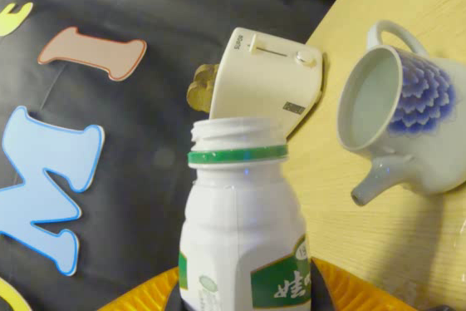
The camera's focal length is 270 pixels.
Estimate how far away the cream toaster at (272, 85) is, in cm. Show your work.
Real span ≈ 16.1 cm
Edges: (217, 70), (320, 98)
Span in the image = √((320 - 217)² + (98 - 70)²) = 107 px
Distance = focal length × real span / span in the image = 270 × 16.1 / 107 = 40.6 cm
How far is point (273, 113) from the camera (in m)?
0.450
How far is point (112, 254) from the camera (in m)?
0.462
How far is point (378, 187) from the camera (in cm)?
11.2
